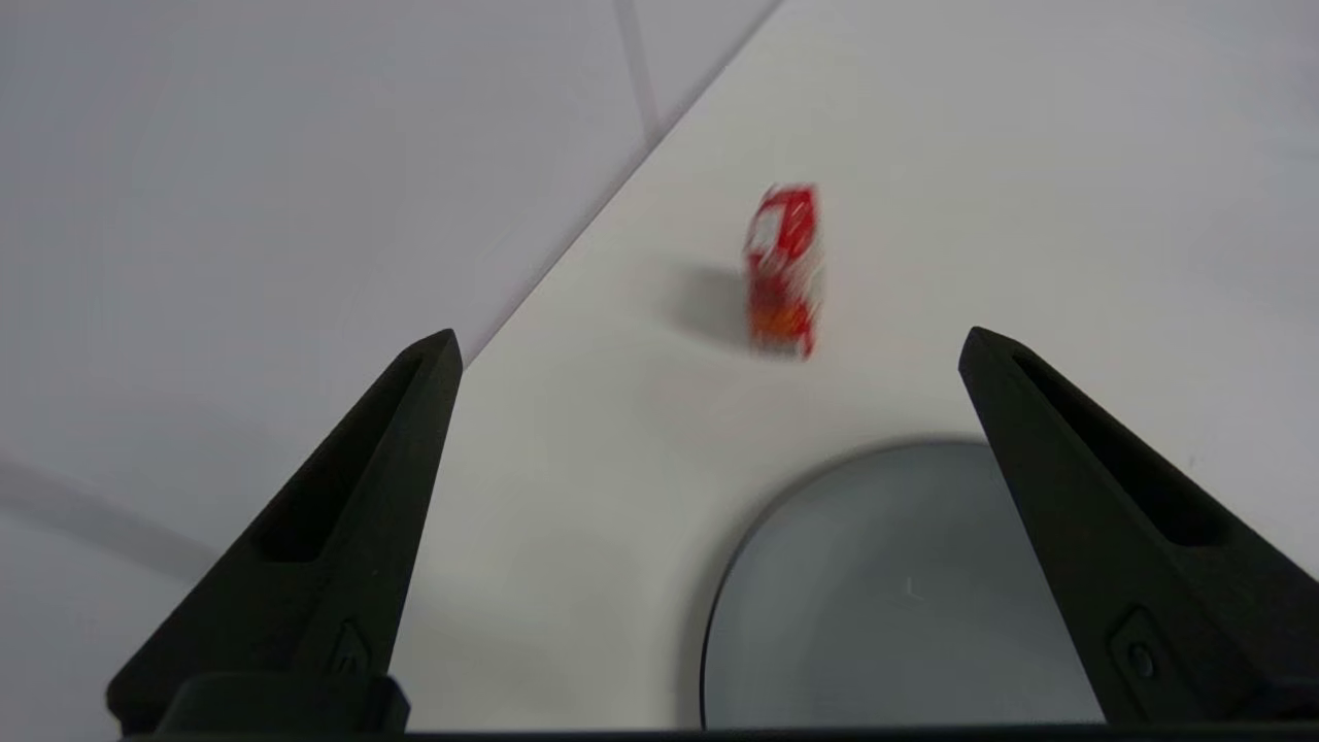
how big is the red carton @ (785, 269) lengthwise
9.7 cm

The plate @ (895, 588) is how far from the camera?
30.4 cm

